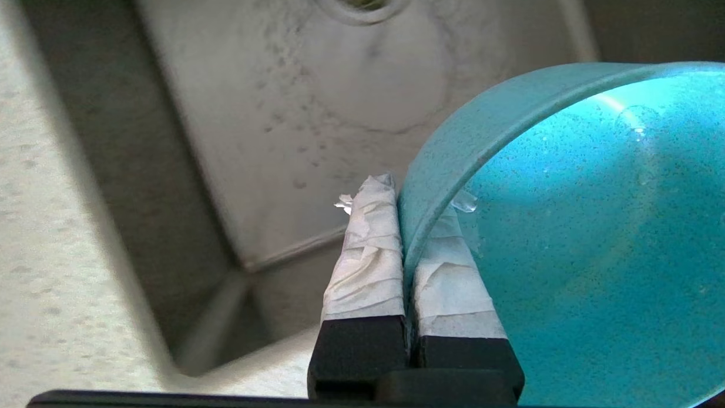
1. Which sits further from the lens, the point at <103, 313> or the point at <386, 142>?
The point at <386, 142> is deeper.
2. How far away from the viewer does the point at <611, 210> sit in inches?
Around 6.8 inches.
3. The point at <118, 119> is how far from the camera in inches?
It's about 9.8 inches away.
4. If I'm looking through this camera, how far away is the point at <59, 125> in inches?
The point at <59, 125> sits about 7.3 inches away.
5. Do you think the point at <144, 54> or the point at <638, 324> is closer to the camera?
The point at <638, 324>, by the look of it.
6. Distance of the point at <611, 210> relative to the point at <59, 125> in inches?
Roughly 10.4 inches in a straight line.
